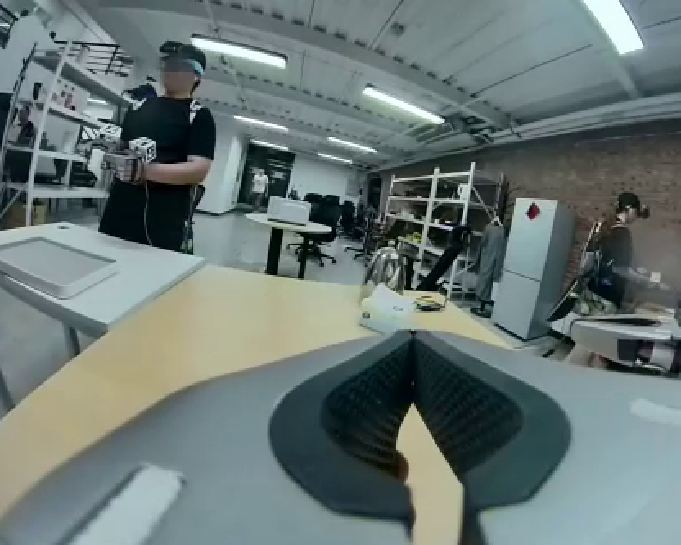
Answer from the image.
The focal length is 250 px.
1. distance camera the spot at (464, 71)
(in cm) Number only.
189.5
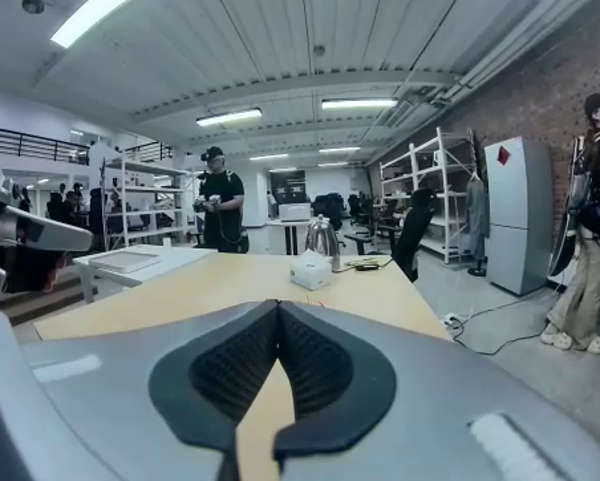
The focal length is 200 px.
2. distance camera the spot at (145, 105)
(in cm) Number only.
230.4
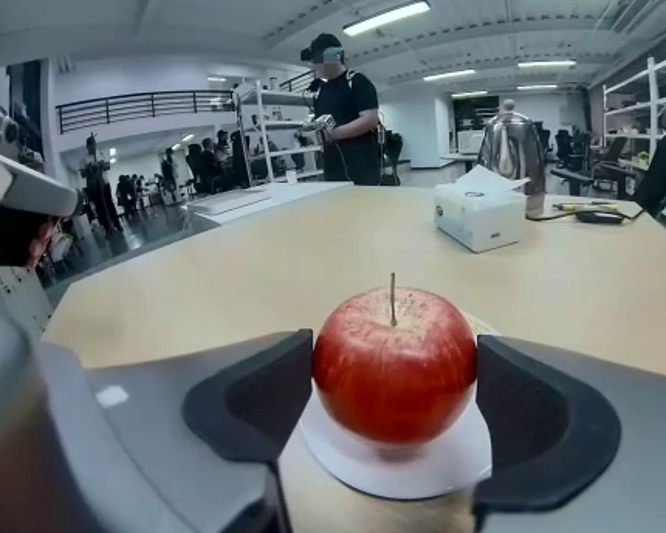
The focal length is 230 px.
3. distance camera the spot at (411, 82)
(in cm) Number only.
384.1
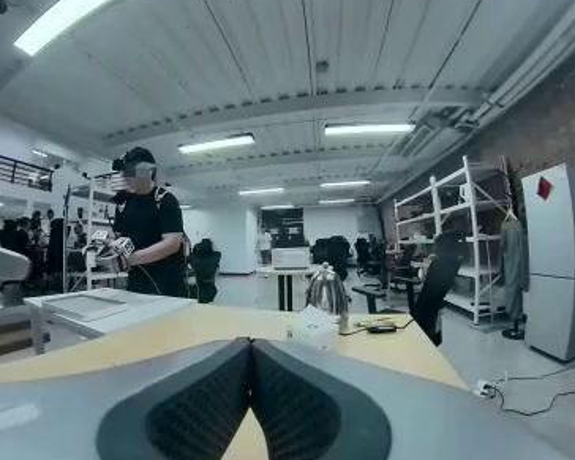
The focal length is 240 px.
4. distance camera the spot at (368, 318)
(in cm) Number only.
88.9
